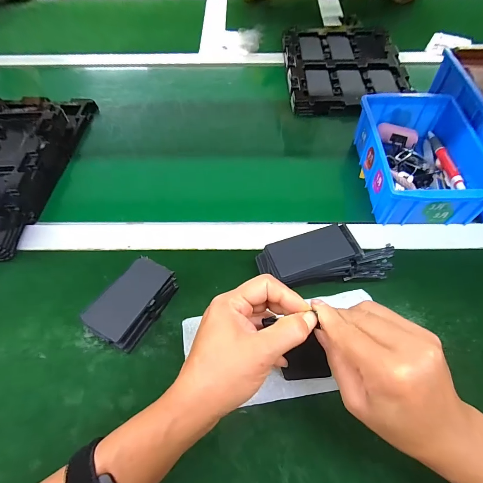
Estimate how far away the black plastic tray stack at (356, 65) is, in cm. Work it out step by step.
Opposite edges: (286, 73), (408, 74)
Actual size ≈ 23.2 cm
Size in the image = √((408 - 286)² + (74 - 73)²) = 122 px
Focal length ≈ 290 px
Distance = focal length · actual size / size in the image = 290 · 23.2 / 122 = 55.1 cm
